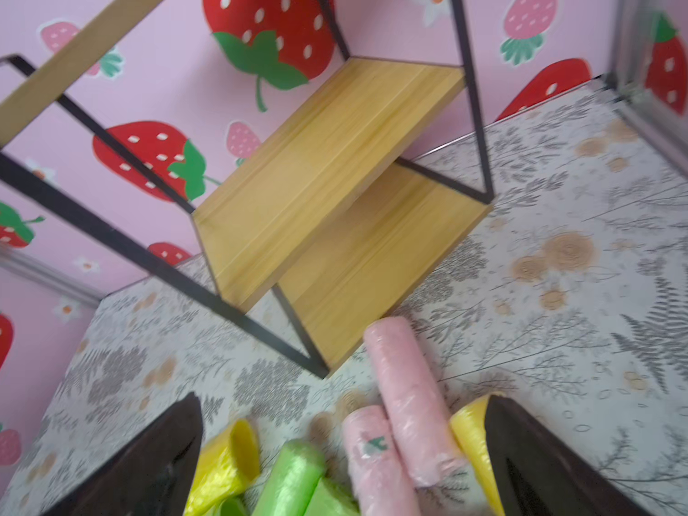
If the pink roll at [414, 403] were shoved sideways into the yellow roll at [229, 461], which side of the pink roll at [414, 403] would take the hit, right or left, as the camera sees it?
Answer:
left
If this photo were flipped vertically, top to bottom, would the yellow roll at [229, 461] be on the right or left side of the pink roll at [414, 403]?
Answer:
left
